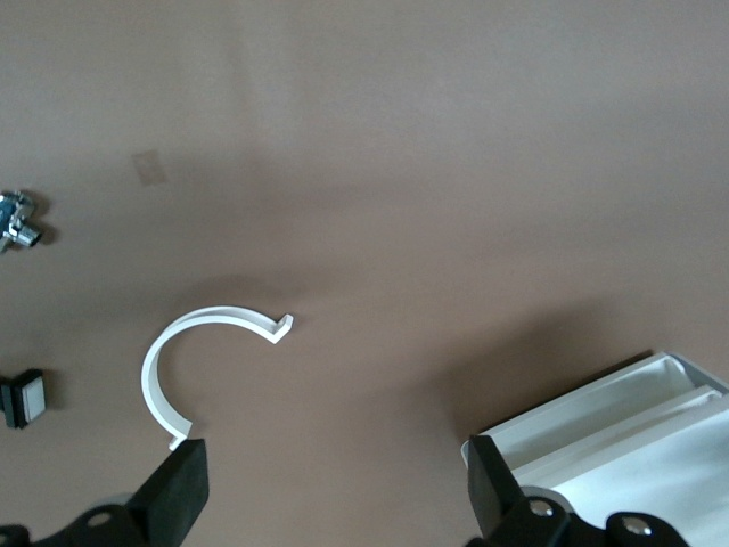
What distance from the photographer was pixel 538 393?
525 mm

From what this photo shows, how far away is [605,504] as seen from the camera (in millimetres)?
403

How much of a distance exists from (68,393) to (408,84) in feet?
1.517

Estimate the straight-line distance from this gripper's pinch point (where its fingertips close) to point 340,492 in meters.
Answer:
0.431

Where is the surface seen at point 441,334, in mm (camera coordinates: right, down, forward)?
(80, 61, 484)

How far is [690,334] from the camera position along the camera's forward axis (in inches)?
20.45

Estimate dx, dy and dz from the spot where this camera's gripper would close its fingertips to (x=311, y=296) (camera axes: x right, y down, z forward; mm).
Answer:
(-48, -43, 289)

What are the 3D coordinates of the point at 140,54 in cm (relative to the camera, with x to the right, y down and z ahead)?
(-18.9, -18.7, 36.4)

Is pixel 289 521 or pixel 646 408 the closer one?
pixel 646 408

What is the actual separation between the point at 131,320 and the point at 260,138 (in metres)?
0.224

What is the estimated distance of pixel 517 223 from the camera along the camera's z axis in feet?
1.479

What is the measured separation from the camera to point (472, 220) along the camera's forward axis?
444mm

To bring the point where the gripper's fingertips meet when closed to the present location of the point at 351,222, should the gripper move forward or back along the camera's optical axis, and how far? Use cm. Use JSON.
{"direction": "forward", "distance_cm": 26.8}

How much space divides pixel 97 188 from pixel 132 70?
10.8 cm

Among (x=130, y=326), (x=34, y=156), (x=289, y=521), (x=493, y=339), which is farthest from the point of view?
(x=289, y=521)

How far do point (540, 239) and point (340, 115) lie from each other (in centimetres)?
23.9

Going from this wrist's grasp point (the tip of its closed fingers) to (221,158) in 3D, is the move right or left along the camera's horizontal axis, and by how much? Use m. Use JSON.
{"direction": "left", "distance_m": 0.123}

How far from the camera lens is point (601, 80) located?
412 mm

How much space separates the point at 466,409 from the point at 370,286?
7.75 inches

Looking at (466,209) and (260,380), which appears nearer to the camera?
(466,209)

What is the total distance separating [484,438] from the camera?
143 mm

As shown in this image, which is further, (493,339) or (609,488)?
(493,339)

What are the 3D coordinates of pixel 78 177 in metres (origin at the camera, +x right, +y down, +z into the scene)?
(-0.259, -0.090, 0.390)

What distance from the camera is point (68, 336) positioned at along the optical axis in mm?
439

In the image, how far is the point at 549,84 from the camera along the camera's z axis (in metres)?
0.409

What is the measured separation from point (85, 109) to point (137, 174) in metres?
0.064

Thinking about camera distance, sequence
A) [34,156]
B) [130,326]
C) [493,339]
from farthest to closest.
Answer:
[493,339]
[130,326]
[34,156]
